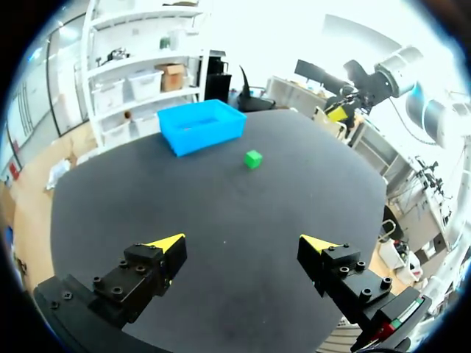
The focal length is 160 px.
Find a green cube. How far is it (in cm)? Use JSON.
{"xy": [252, 159], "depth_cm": 37.5}
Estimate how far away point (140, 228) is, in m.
0.22
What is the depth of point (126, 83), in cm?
84.6
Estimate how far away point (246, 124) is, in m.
0.56
